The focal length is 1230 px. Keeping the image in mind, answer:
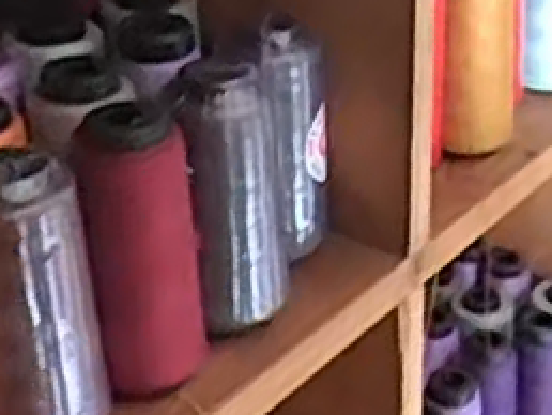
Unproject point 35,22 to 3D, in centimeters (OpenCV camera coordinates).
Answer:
(-10.5, -8.1, 54.7)

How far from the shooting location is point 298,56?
0.526 m

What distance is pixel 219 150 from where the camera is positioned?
1.591 feet

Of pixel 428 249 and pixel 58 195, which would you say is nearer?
pixel 58 195

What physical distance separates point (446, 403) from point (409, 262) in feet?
0.862

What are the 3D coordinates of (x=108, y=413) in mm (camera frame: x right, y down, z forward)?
(-61, 76, 472)

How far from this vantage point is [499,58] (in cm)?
63.8

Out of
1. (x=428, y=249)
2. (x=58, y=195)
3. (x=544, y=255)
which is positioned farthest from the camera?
(x=544, y=255)

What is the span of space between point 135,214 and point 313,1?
0.144 metres

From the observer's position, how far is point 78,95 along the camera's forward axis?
47.8 cm

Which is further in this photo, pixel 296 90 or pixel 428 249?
pixel 428 249

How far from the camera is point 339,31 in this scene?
1.765 feet

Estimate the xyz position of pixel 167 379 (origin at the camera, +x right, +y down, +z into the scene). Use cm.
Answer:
(-4.1, 6.6, 48.8)

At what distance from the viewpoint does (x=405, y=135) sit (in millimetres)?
548

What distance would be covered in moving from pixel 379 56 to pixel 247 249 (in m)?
0.102

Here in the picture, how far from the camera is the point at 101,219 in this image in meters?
0.445

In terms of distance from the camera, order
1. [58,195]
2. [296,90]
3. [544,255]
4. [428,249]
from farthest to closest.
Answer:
[544,255] > [428,249] > [296,90] > [58,195]

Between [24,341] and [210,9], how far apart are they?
0.210 m

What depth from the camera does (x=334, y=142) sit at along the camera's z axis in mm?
564

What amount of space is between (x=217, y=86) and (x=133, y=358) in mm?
108

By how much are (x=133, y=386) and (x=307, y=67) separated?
0.153 metres

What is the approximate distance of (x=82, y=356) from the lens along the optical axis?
457 mm

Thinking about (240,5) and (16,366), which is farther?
(240,5)
